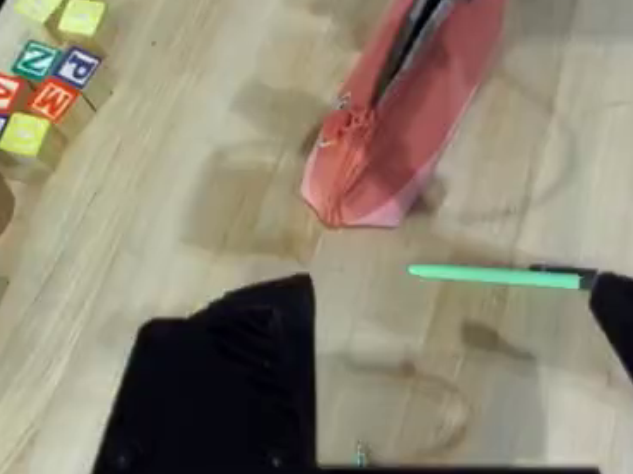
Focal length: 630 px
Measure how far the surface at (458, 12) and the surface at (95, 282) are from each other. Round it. 31 cm
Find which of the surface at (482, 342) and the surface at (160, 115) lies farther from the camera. the surface at (160, 115)
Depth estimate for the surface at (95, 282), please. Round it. 44 cm
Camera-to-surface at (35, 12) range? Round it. 49 cm
